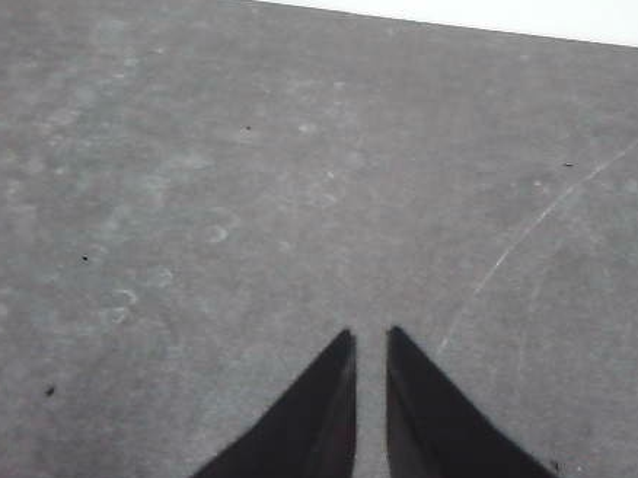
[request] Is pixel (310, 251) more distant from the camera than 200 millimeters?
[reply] yes
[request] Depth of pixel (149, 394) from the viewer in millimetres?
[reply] 269 millimeters
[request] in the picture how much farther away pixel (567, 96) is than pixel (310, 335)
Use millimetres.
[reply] 245 millimeters
